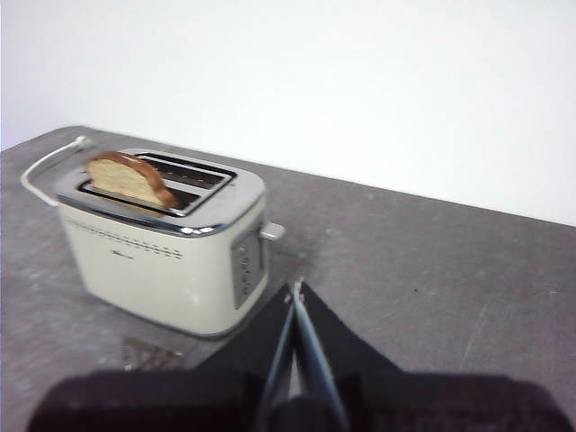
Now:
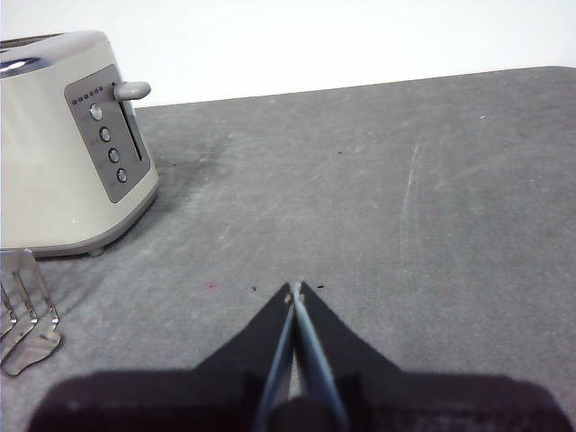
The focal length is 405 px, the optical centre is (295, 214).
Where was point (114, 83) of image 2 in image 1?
[261, 222]
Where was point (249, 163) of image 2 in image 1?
[338, 274]
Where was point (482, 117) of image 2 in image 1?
[552, 292]
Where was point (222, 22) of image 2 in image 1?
[346, 122]
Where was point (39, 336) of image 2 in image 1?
hidden
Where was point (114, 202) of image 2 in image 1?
[237, 308]
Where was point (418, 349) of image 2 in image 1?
out of view
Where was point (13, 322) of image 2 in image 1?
hidden
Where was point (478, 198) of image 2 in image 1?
hidden
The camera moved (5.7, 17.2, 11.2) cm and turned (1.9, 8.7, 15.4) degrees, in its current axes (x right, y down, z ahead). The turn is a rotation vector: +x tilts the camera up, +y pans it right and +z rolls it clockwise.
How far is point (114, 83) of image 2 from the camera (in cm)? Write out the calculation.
Same point in image 1: (261, 222)
Lens distortion: small
Without the rotation = (261, 222) rotated by (-1.9, -8.7, -15.4) degrees = (204, 253)
Disparity in y = 253 - 83 = 170 px
Pixels from centre = 253 - 214 = 39 px
Depth = (focal length * move down - pixels from centre * move ahead) / disparity = (405 * 17.2 - 39 * 11.2) / 170 = (6966 - 436.8) / 170 = 6529.2 / 170 = 38.4 cm
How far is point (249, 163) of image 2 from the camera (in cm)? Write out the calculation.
Same point in image 1: (338, 274)
Lens distortion: small
Without the rotation = (338, 274) rotated by (-1.9, -8.7, -15.4) degrees = (293, 282)
Disparity in y = 282 - 163 = 119 px
Pixels from centre = 282 - 214 = 68 px
Depth = (focal length * move down - pixels from centre * move ahead) / disparity = (405 * 17.2 - 68 * 11.2) / 119 = (6966 - 761.6) / 119 = 6204.4 / 119 = 52.1 cm
